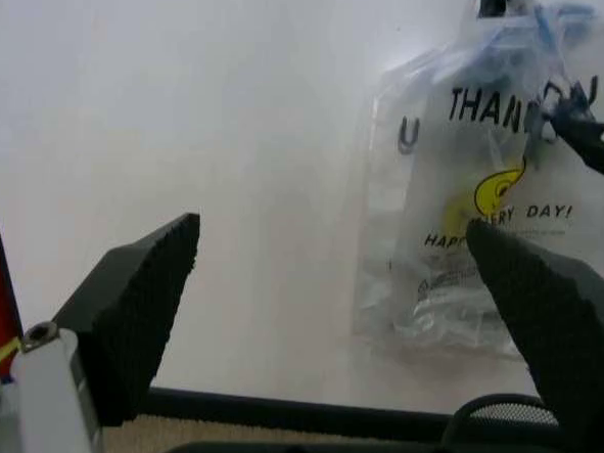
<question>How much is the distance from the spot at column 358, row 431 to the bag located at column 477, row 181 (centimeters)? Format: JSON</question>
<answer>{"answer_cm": 41}</answer>
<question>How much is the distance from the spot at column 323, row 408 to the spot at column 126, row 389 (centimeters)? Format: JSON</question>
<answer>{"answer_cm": 61}</answer>
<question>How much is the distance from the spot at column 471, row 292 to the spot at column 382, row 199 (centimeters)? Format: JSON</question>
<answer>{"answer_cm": 19}</answer>
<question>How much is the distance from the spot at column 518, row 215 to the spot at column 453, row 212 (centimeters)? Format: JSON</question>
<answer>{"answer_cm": 10}</answer>
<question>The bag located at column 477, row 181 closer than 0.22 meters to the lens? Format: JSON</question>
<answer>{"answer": false}</answer>
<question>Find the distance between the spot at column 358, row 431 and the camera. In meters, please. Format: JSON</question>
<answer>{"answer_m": 0.64}</answer>
